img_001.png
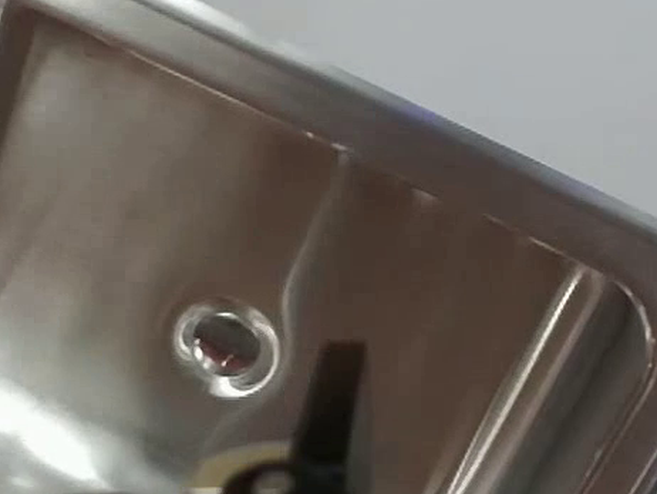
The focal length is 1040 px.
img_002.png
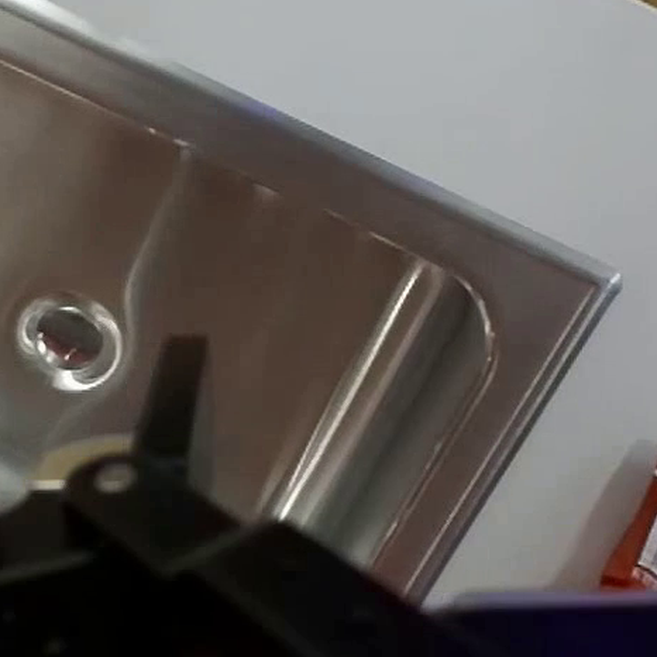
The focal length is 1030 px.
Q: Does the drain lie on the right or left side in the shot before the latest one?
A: Left.
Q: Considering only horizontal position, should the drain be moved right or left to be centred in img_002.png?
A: Right.
